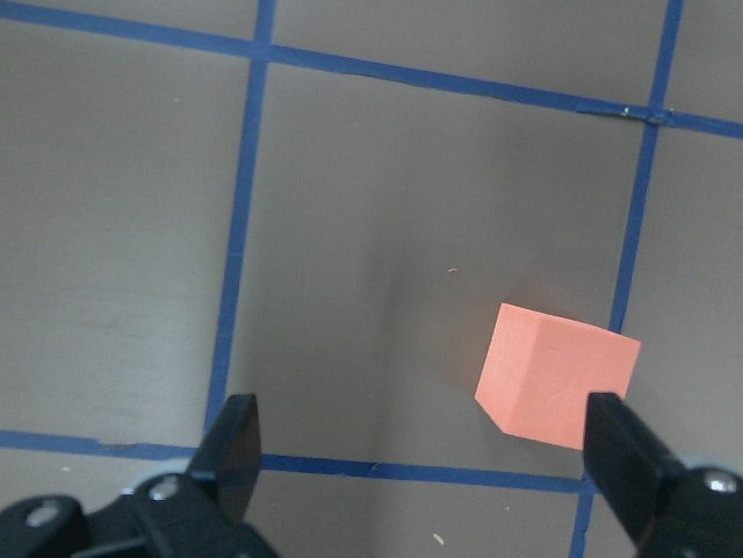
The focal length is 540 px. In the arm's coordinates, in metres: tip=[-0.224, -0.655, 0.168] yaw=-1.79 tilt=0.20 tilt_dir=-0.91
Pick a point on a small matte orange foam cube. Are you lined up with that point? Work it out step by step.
Small matte orange foam cube: pixel (548, 360)
Going straight down, the gripper lands at: (370, 325)
Error right in the image ~ 0.088 m
Error up in the image ~ -0.013 m
Image right, in the arm's axes = (cos(yaw), sin(yaw)) = (cos(-1.79), sin(-1.79)) = (-0.217, -0.976)
Image up, in the arm's axes = (-sin(yaw), cos(yaw)) = (0.976, -0.217)
Move = error right * image right + error up * image up = 0.088 * (-0.217, -0.976) + (-0.013) * (0.976, -0.217) = (-0.032, -0.083) m
Goal = tip + move = (-0.224, -0.655) + (-0.032, -0.083) = (-0.256, -0.738) m
Length of the move = sqrt((-0.032)**2 + (-0.083)**2) = 0.089 m
Lined up (within 0.02 m)? 0.089 >= 0.02, so no
